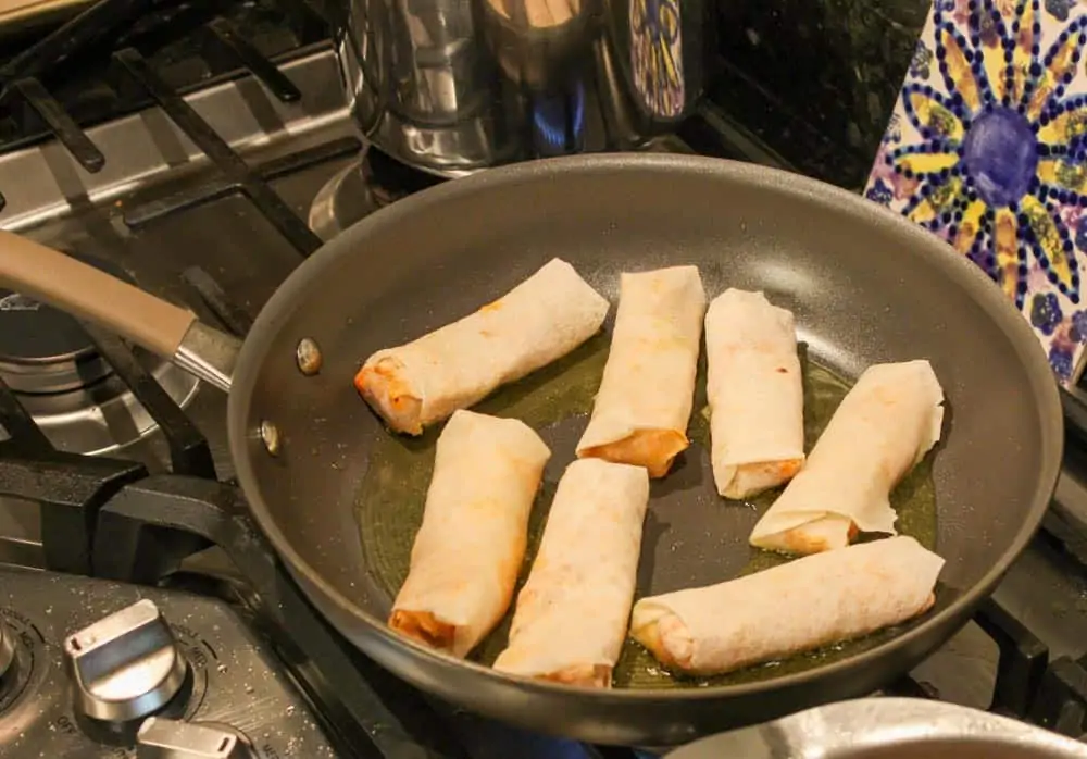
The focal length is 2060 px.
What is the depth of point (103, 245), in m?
0.945
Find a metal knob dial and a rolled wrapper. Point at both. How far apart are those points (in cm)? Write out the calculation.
Metal knob dial: pixel (125, 664), depth ≈ 69.0 cm
Rolled wrapper: pixel (789, 607), depth ≈ 72.8 cm
Difference in the image plane ≈ 22.8 cm
Depth difference = 72.8 - 69.0 = 3.8 cm
Total distance = sqrt(difference in the image plane^2 + depth difference^2) = sqrt(22.8^2 + 3.8^2) = 23.1 cm
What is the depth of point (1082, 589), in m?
0.766
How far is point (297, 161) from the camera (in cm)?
98.0
